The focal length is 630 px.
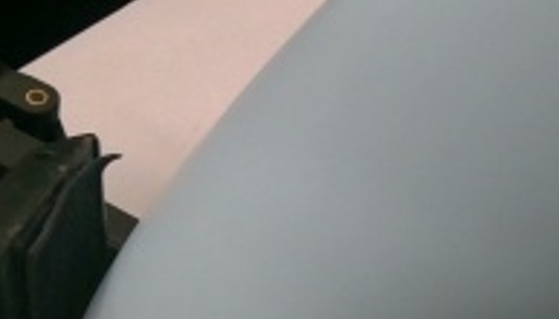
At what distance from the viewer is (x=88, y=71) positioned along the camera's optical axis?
41.3 centimetres

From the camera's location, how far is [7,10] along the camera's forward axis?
1.029 metres

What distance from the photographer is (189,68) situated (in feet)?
1.204

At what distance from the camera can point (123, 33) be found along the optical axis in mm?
443

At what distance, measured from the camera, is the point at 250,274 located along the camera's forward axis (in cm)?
6.6

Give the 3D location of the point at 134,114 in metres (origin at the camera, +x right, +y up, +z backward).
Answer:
(-0.080, 0.025, -0.345)

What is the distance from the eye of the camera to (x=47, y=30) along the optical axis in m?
1.088

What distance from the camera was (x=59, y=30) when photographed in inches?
43.10

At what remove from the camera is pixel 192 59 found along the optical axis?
0.375 m

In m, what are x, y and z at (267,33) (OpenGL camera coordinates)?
(-0.007, 0.074, -0.370)

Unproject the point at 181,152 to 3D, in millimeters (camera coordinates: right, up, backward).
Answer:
(-48, 4, -302)

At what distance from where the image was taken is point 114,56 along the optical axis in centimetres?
41.5
